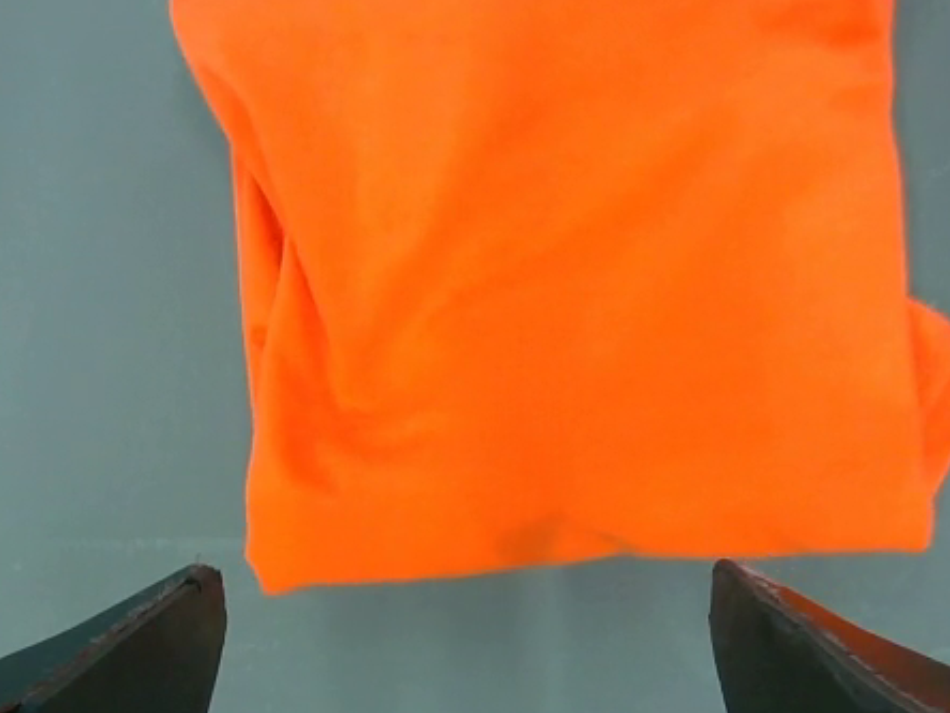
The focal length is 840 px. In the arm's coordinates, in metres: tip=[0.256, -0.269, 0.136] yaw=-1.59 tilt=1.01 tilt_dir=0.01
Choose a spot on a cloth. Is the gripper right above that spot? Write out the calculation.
Cloth: at (572, 272)
Going straight down, the gripper lands at: (491, 587)
Offset right in the image ≈ 0.026 m
Offset up in the image ≈ 0.090 m
Image right, in the arm's axes = (cos(yaw), sin(yaw)) = (cos(-1.59), sin(-1.59)) = (-0.019, -1.000)
Image up, in the arm's axes = (-sin(yaw), cos(yaw)) = (1.000, -0.019)
Move = offset right × image right + offset up × image up = 0.026 × (-0.019, -1.000) + 0.090 × (1.000, -0.019) = (0.090, -0.028) m
New position = tip + move = (0.256, -0.269) + (0.090, -0.028) = (0.346, -0.297) m
Length of the move = √(0.090² + (-0.028)²) = 0.094 m
Lined up (within 0.02 m)? 0.094 ≥ 0.02, so no
